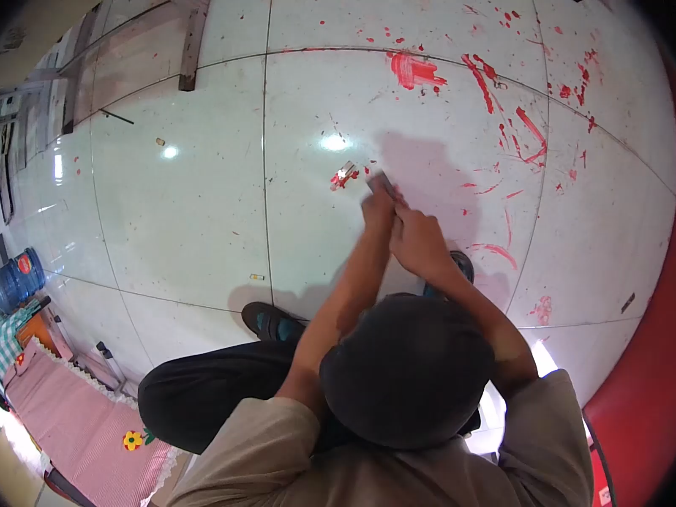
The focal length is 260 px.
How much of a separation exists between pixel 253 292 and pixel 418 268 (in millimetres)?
425

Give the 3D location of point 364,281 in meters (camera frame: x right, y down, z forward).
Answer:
(0.037, 0.040, 0.370)

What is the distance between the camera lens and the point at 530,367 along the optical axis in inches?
9.49

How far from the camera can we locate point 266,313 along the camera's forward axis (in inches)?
23.33

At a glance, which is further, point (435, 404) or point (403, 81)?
point (403, 81)

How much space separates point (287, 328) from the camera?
58.8cm

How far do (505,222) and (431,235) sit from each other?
0.287 metres

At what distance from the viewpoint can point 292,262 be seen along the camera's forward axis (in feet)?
1.852

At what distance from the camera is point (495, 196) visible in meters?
0.464

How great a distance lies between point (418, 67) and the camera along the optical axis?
14.98 inches

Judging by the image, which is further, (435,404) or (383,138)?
(383,138)

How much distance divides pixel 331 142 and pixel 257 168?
0.157 metres

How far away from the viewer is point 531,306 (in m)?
0.562

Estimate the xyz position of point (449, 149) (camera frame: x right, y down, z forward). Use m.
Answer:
(0.215, -0.200, 0.438)

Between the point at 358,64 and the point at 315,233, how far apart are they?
1.158 ft

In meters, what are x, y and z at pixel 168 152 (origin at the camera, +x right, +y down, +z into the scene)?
(-0.388, -0.241, 0.475)

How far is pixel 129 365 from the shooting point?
3.186 feet

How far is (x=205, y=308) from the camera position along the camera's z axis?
649mm

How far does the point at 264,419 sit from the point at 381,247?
0.923 ft

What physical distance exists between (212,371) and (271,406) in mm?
146
